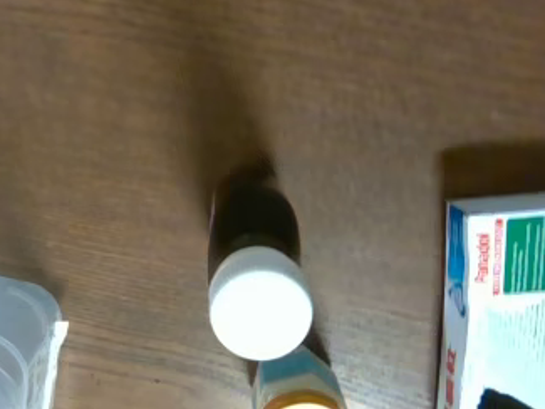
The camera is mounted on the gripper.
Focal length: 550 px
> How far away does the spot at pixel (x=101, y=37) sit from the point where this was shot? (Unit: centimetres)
24.3
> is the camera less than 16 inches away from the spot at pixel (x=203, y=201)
yes
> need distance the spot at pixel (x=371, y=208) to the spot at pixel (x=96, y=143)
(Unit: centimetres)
13.5
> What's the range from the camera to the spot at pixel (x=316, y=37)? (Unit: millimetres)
253
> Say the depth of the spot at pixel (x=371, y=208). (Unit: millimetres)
273
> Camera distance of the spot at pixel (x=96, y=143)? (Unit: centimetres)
25.3
